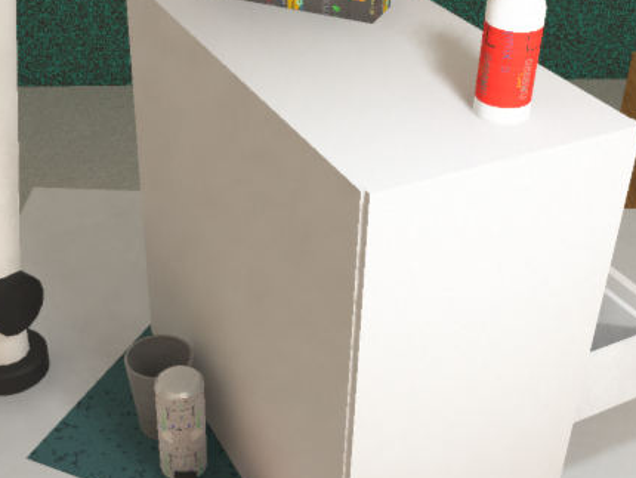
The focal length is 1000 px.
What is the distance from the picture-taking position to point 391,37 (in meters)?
0.957

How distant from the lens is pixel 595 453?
1.197 metres

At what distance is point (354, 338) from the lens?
0.789 metres

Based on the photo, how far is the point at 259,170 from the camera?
87.6 cm

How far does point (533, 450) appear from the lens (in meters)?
0.992

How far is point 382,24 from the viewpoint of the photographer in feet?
3.231

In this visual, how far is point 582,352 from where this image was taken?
3.100 ft

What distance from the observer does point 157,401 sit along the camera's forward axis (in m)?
1.085

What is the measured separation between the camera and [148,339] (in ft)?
3.889
